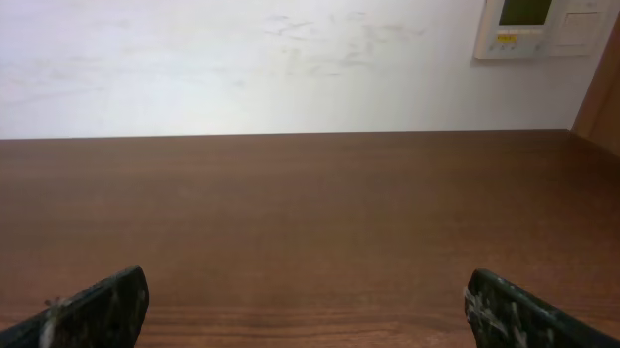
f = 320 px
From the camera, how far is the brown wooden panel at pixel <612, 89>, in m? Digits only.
0.569
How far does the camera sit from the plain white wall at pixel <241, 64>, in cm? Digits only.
55.6
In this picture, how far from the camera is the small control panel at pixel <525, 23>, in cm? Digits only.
53.7
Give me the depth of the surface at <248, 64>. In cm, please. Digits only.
55.7
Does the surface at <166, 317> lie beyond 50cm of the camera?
no
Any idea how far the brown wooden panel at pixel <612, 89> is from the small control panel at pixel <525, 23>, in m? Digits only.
0.205
